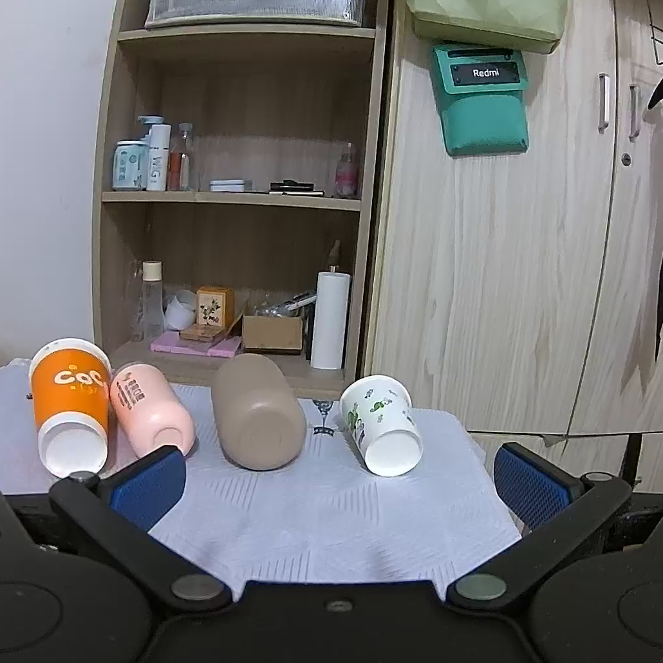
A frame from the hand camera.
how far the pink cup at <152, 416> from the taupe cup at <259, 419>
Roughly is fine. Tell me briefly.
Roughly 9 centimeters in a straight line.

is the taupe cup at <259, 419> over 4 centimeters wide
True or false?
true

I need to know which of the pink cup at <152, 416> and the paper cup at <377, 405> is farther from the camera. Tell me briefly.
The paper cup is further away.

Can you tell whether the paper cup at <377, 405> is broader than 7 centimeters? True or false?
false

What's the end-to-end length of the paper cup at <377, 405>? Roughly is fine. Tell me briefly.
Roughly 10 centimeters.

